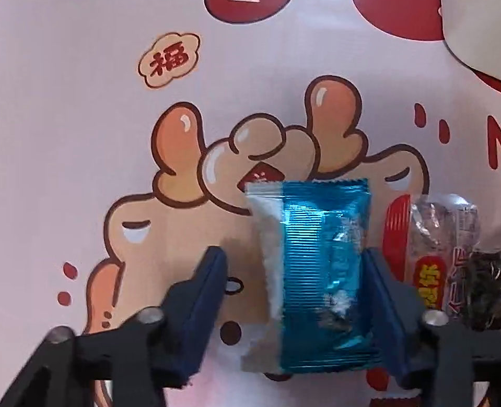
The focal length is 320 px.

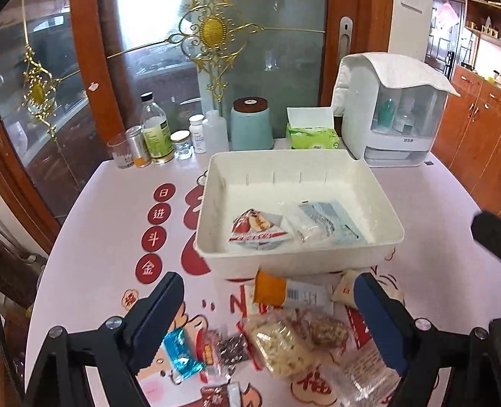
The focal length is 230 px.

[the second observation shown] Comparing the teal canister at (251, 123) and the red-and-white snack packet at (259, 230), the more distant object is the teal canister.
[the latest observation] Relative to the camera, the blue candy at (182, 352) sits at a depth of two hundred fifty-nine millimetres.
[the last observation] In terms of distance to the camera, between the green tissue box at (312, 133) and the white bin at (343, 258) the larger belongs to the green tissue box.
